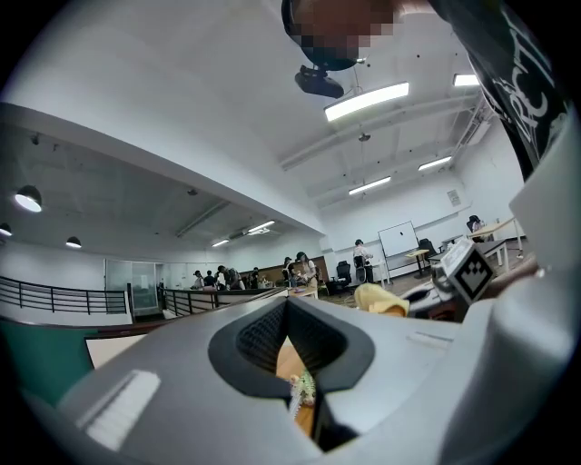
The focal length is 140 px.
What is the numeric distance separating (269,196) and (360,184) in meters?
3.54

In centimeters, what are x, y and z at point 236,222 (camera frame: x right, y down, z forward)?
(-230.6, -41.3, 559.9)

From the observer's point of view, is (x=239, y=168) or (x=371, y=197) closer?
(x=239, y=168)

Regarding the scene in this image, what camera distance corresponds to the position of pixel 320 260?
17.654ft

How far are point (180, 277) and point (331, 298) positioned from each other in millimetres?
6455

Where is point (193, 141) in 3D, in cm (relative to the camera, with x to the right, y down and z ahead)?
(-98.5, -93.3, 106.8)

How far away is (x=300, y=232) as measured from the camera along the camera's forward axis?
229.55 inches

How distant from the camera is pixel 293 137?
260.2cm

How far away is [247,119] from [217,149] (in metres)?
1.25

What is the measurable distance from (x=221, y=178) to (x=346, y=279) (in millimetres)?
4900

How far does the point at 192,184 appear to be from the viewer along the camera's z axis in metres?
1.19

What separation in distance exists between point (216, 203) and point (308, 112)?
3629mm

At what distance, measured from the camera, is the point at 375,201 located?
186.48 inches

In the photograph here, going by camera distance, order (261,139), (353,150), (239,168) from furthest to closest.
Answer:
(353,150) > (261,139) > (239,168)

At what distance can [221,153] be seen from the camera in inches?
55.83

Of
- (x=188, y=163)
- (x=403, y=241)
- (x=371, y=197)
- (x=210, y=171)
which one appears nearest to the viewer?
(x=188, y=163)

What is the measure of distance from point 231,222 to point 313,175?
3776 millimetres

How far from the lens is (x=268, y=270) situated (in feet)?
20.27

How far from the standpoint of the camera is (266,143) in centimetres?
262.4

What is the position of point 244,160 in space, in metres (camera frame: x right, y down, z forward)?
(-0.673, -1.062, 1.817)

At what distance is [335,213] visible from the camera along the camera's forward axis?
17.534 ft

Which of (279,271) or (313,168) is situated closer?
(313,168)
